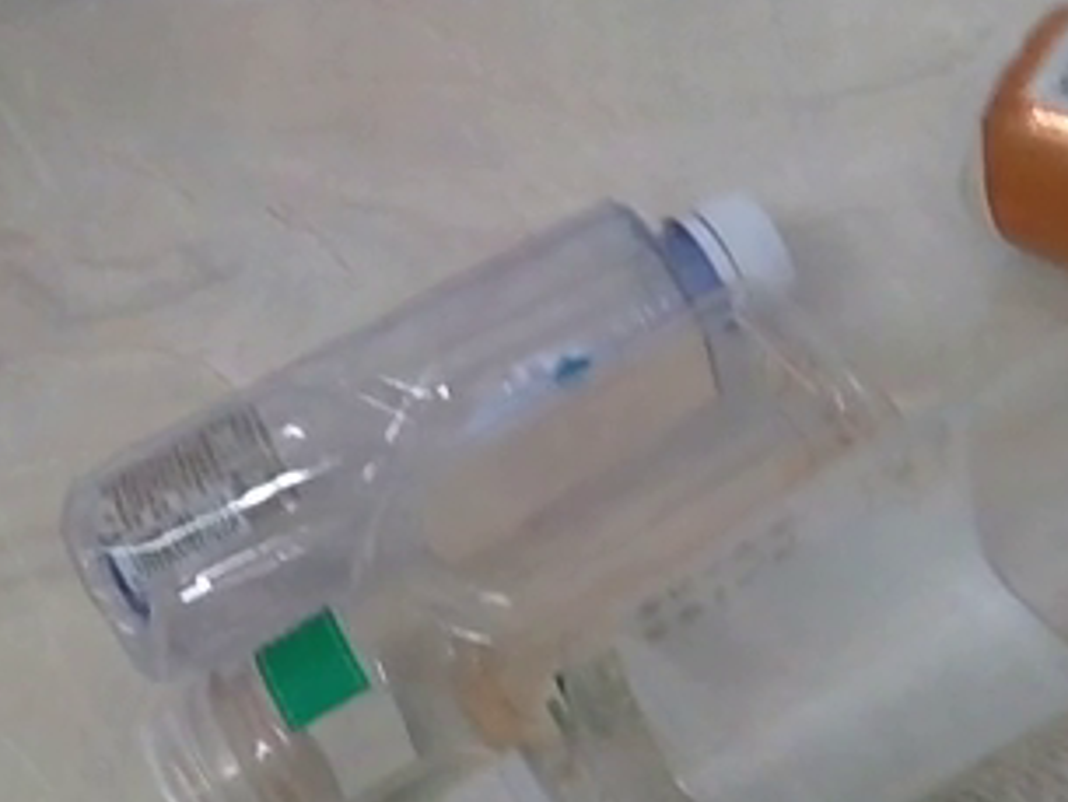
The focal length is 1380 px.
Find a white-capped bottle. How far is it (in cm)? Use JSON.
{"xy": [218, 527], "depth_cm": 30.4}
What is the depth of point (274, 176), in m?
0.477
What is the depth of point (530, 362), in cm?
31.1
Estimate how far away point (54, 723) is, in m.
0.352
